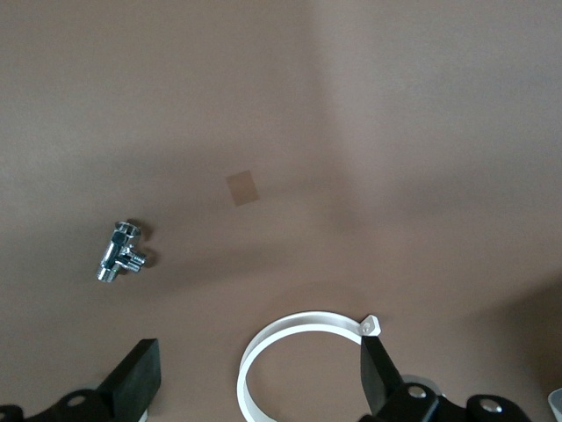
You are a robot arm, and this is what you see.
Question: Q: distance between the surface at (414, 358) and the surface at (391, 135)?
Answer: Looks like 24.5 centimetres.

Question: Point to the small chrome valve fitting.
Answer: (122, 251)

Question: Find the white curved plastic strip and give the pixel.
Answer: (290, 330)

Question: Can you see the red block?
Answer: No.

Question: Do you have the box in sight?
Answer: No.

